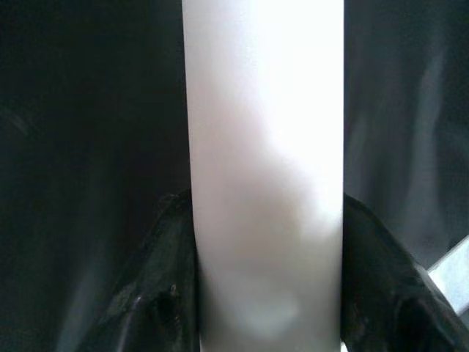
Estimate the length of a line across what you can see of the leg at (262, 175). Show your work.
Real size ~ 3.6 cm
Endpoints: (190, 175), (342, 175)
Size in the image = 342 - 190 = 152 px
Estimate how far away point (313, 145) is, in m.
0.064
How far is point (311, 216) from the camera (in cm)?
6.4
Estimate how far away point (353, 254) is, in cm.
6.7
